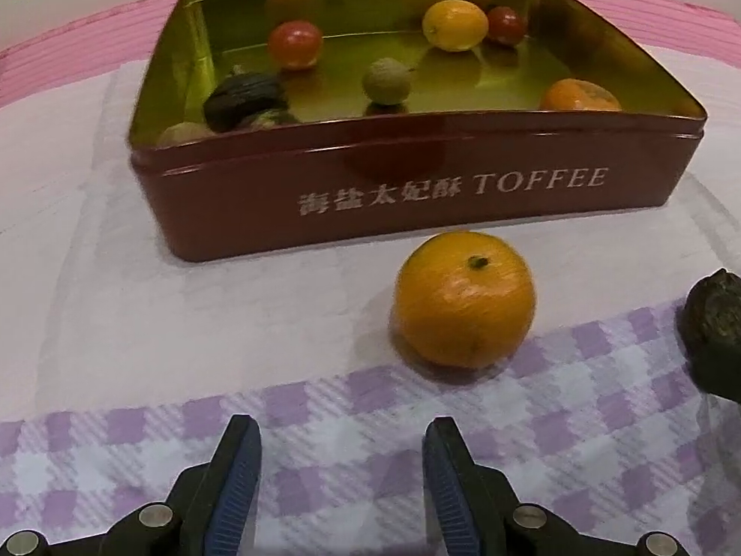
In three-dimensional space, how far apart are the loose orange at 463,298 and the red toffee tin at 412,196, in inches?
Answer: 2.0
For my lab report, what is the width of the loose orange at 463,298, in inches?
Answer: 1.6
